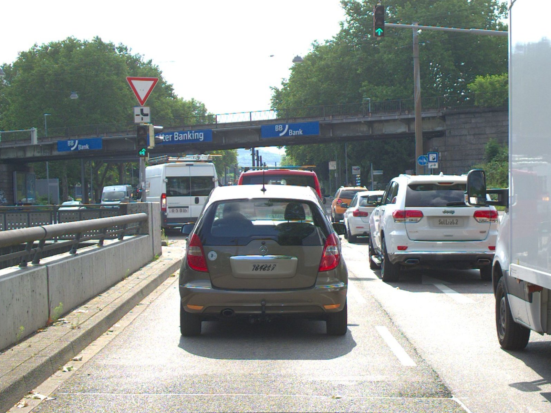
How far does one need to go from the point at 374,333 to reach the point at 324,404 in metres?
4.20

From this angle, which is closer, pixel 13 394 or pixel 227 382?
pixel 13 394

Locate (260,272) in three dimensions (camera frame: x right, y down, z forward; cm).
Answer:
(-16, 68, 1228)

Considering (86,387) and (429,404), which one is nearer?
(429,404)

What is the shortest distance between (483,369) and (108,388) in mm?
3254

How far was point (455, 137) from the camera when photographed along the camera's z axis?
77.4 metres

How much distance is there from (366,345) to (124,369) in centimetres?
278

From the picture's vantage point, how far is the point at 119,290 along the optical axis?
16131 mm

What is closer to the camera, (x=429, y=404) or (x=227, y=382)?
(x=429, y=404)

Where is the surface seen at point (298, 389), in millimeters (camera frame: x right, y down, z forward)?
(179, 1412, 9168)

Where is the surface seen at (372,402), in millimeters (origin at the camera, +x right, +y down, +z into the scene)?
(711, 1424, 8614)

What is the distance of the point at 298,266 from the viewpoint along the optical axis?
1215 centimetres

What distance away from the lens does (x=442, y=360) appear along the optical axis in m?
10.7

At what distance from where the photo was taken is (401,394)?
905 cm

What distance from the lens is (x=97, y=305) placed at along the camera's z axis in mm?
14184

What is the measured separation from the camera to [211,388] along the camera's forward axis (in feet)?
30.3

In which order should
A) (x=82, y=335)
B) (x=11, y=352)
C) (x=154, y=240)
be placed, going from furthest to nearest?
(x=154, y=240), (x=82, y=335), (x=11, y=352)

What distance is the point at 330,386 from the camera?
9.44 metres

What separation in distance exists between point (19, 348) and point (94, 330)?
1369mm

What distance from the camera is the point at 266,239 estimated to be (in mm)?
12250

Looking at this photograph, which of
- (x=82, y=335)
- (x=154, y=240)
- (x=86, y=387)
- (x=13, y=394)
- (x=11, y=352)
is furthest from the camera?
(x=154, y=240)

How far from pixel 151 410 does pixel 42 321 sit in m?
3.42

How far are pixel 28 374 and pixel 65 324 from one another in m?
3.28
